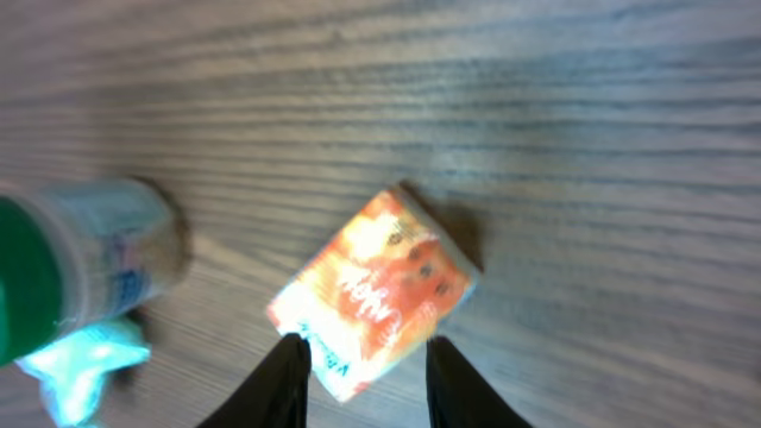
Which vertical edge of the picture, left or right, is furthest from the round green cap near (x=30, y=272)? right
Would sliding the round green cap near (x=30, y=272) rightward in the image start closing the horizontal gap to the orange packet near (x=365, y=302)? yes
